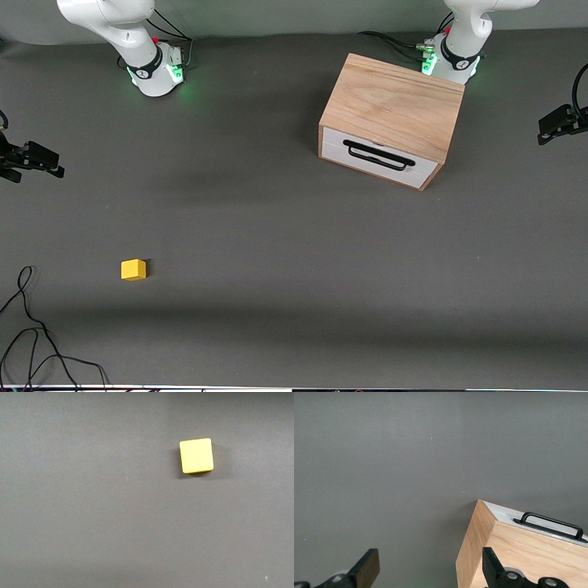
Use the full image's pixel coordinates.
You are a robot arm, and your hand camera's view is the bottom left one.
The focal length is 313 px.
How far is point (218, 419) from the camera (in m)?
0.535
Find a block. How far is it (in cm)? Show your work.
Pixel: (197, 456)
Edge pixels: (194, 439), (198, 473)
Span in pixels = √((198 − 194)² + (473 − 439)²) = 34 px
Actual span ≈ 5.4 cm
Distance from the camera = focal length × actual span ÷ span in pixels = 313 × 5.4 ÷ 34 = 49.7 cm
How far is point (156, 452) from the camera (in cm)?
55.0
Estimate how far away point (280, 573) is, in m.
0.564
